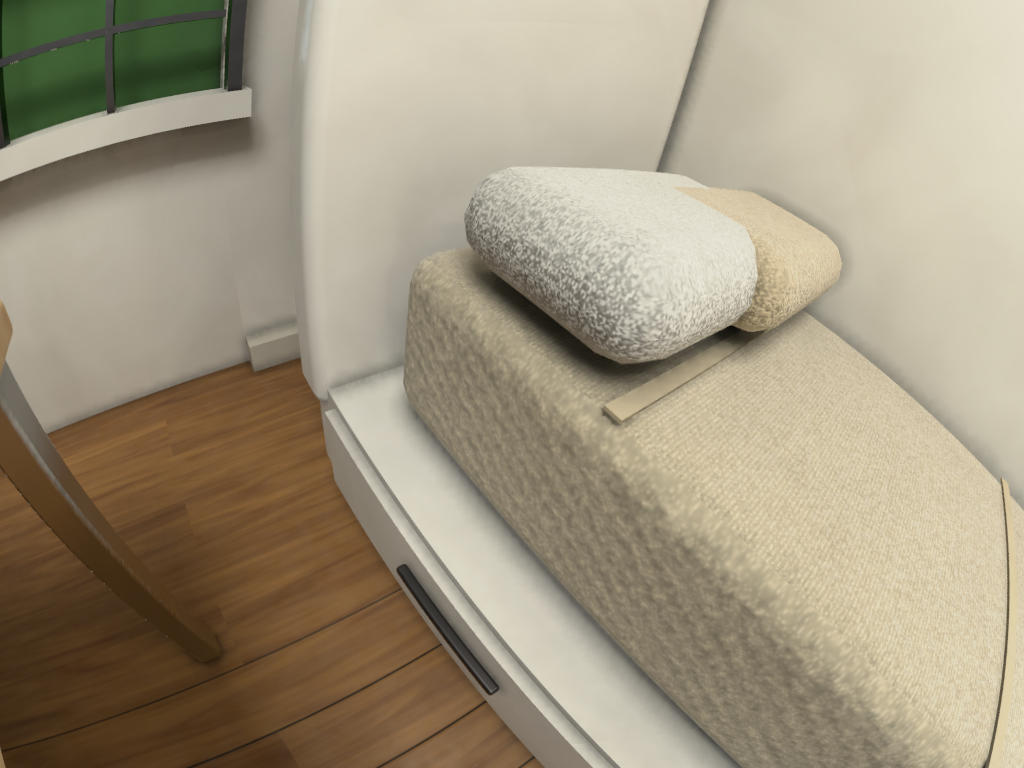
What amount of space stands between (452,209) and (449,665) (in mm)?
816

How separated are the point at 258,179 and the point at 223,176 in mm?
92

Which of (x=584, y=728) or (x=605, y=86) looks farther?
(x=605, y=86)

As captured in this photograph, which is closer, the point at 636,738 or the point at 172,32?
the point at 636,738

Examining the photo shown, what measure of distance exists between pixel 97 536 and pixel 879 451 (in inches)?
38.62

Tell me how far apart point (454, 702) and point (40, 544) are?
101.8 centimetres

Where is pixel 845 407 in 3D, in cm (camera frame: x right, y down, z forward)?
(49.4, 3.5, 55.8)

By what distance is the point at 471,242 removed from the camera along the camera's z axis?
531 millimetres

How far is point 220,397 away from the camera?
1.095 m

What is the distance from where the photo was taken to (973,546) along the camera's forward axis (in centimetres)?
38.4

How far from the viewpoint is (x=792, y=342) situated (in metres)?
0.669

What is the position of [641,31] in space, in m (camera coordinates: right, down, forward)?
(0.252, -0.685, 0.688)

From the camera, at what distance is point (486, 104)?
0.628 m

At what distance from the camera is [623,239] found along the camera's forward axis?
15.58 inches

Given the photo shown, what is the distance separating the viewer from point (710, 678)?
1.317ft

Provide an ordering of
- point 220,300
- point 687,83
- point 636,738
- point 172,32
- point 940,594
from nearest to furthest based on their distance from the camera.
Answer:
point 940,594 → point 636,738 → point 172,32 → point 687,83 → point 220,300

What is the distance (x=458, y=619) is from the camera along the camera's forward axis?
1.909 ft

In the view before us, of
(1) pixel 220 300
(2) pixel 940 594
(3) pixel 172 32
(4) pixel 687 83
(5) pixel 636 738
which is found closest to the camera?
(2) pixel 940 594

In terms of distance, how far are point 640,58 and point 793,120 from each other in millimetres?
345

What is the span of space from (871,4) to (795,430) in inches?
34.27

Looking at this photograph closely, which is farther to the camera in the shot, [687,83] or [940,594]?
[687,83]

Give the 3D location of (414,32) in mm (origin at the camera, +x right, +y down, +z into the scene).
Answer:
(-130, -468, 480)

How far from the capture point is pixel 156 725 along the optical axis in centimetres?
48.5
